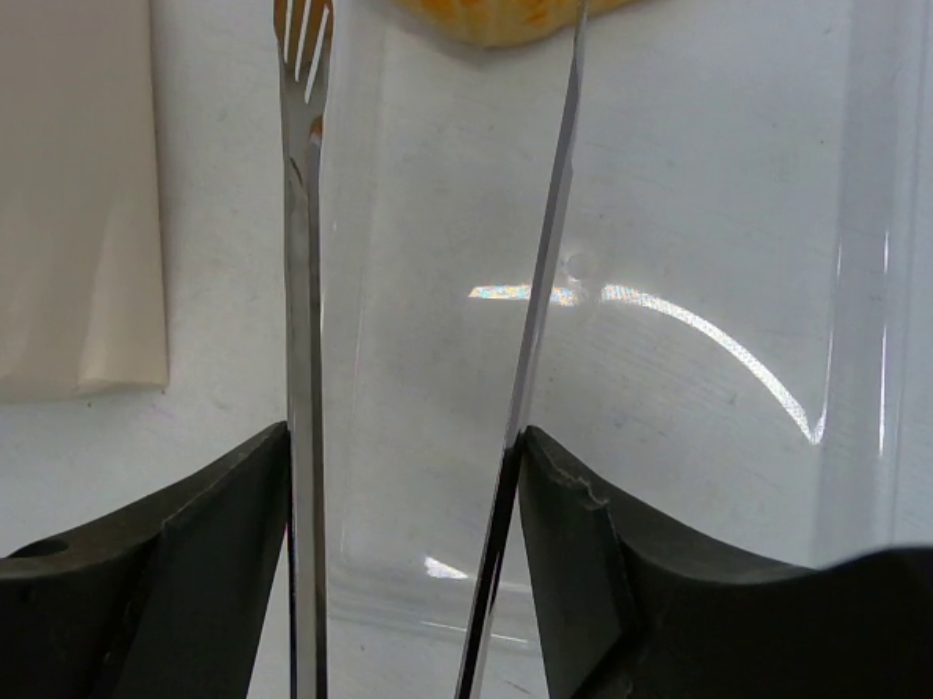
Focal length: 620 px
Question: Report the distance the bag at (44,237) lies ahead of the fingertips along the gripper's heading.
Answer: 5.0 inches

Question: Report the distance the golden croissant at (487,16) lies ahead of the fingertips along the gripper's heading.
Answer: 7.7 inches

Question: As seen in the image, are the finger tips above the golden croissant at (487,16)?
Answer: Nope

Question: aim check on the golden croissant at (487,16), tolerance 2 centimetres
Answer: Nope

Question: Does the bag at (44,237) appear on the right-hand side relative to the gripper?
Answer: Nope

